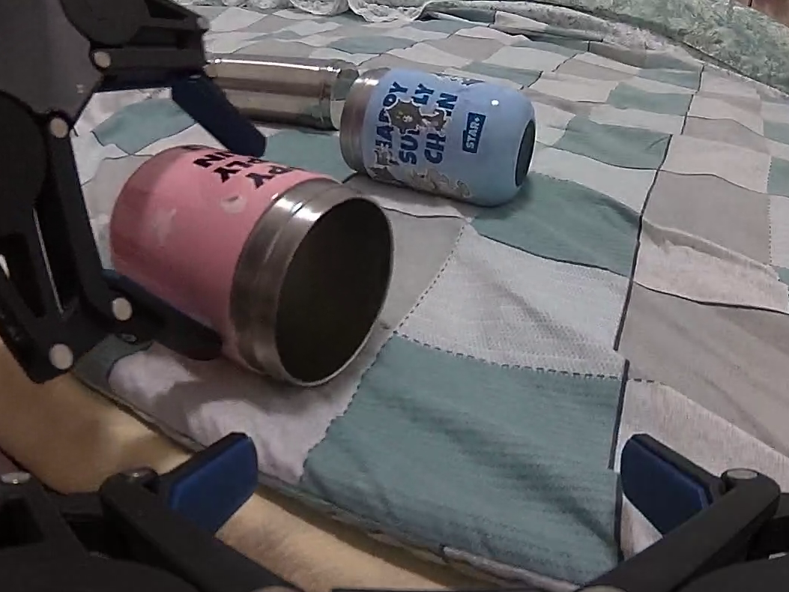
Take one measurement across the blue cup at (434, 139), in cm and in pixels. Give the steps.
Physical span ≈ 7.7 cm
Opposite edges: (426, 192), (446, 75)
Apparent span = √((446 - 426)² + (192 - 75)²) = 119 px
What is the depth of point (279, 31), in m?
0.855
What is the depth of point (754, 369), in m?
0.231
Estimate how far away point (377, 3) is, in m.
0.982
